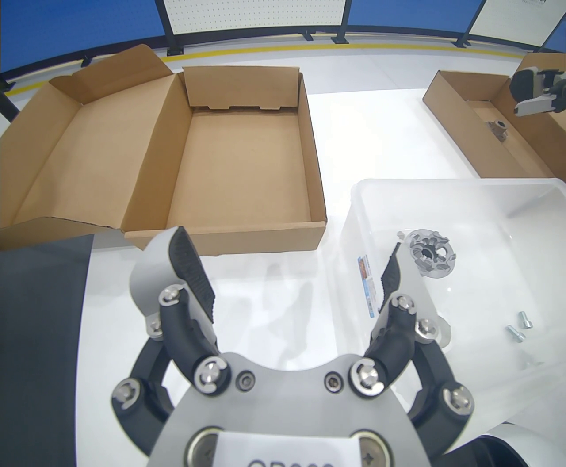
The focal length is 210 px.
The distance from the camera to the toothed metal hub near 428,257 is 231 millimetres.
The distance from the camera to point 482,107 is 440 millimetres.
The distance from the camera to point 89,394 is 211 millimetres.
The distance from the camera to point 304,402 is 55 millimetres.
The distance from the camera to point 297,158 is 357 millimetres.
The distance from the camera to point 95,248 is 284 millimetres.
